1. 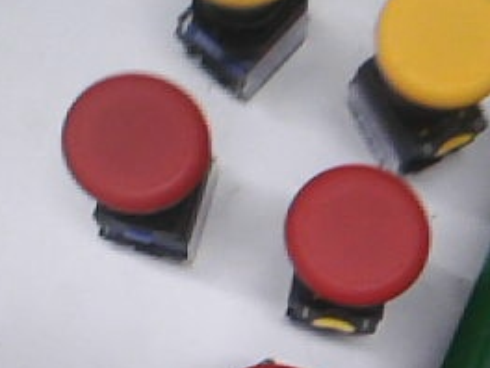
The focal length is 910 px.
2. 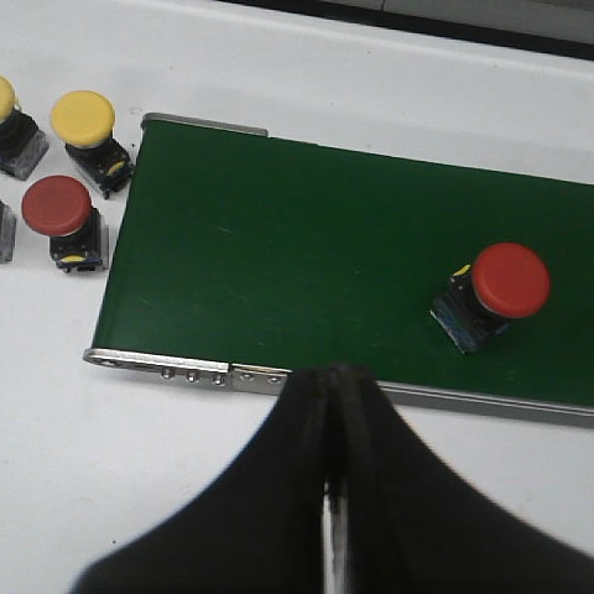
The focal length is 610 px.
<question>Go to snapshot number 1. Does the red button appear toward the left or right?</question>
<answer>Left.</answer>
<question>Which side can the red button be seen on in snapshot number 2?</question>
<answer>Right.</answer>
